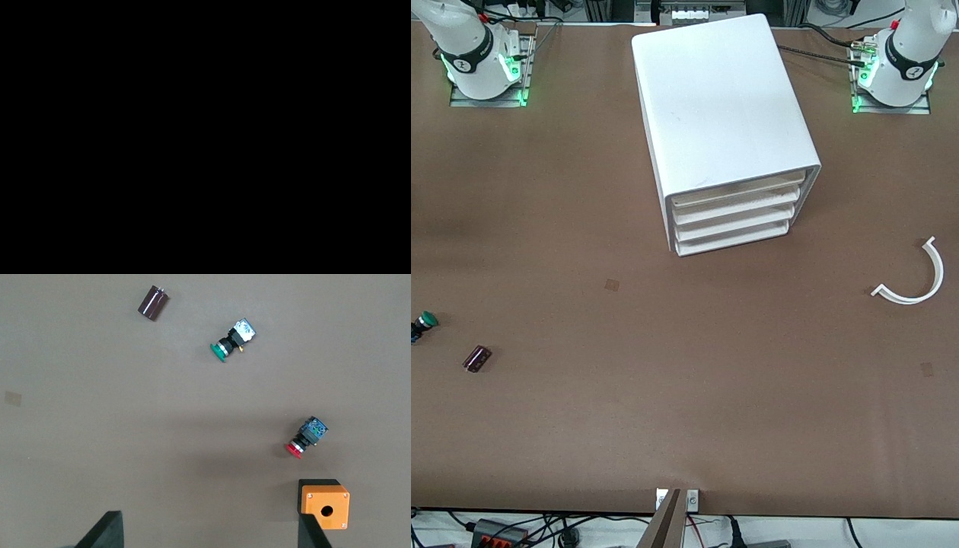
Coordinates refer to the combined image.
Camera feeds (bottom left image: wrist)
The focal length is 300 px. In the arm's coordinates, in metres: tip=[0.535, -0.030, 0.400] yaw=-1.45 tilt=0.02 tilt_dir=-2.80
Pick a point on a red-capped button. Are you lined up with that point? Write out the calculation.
Red-capped button: pixel (306, 436)
Where the gripper would land: (224, 413)
Gap right in the picture ~ 0.149 m
Gap up in the picture ~ -0.041 m
Picture right, in the arm's axes = (cos(yaw), sin(yaw)) = (cos(-1.45), sin(-1.45)) = (0.121, -0.993)
Picture up, in the arm's axes = (-sin(yaw), cos(yaw)) = (0.993, 0.121)
Move = gap right * picture right + gap up * picture up = 0.149 * (0.121, -0.993) + (-0.041) * (0.993, 0.121) = (-0.023, -0.153) m
Goal = tip + move = (0.535, -0.030) + (-0.023, -0.153) = (0.512, -0.183) m
Distance to move = sqrt((-0.023)**2 + (-0.153)**2) = 0.155 m
Lined up (within 0.02 m)? 0.155 >= 0.02, so no
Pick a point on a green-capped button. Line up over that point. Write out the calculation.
Green-capped button: pixel (232, 342)
Where the gripper would land: (224, 413)
Gap right in the picture ~ 0.017 m
Gap up in the picture ~ 0.129 m
Picture right, in the arm's axes = (cos(yaw), sin(yaw)) = (cos(-1.45), sin(-1.45)) = (0.121, -0.993)
Picture up, in the arm's axes = (-sin(yaw), cos(yaw)) = (0.993, 0.121)
Move = gap right * picture right + gap up * picture up = 0.017 * (0.121, -0.993) + 0.129 * (0.993, 0.121) = (0.130, -0.001) m
Goal = tip + move = (0.535, -0.030) + (0.130, -0.001) = (0.665, -0.031) m
Distance to move = sqrt(0.130**2 + (-0.001)**2) = 0.130 m
Lined up already (within 0.02 m)? 0.130 >= 0.02, so no
